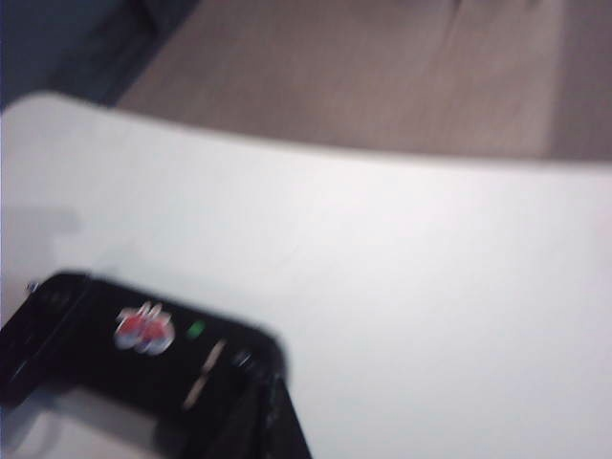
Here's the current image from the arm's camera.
**the camera and the remote control near (124,354) less than 0.6m apart?**
Yes.

**Estimate how far from the lens pixel (538,373) is. (in m) Digits only.**
0.282

**Compare pixel (228,102) with pixel (470,433): which one is closer to the camera?**
pixel (470,433)

**Relative to the camera, is pixel (159,116) nearer than pixel (315,222)?**
No.

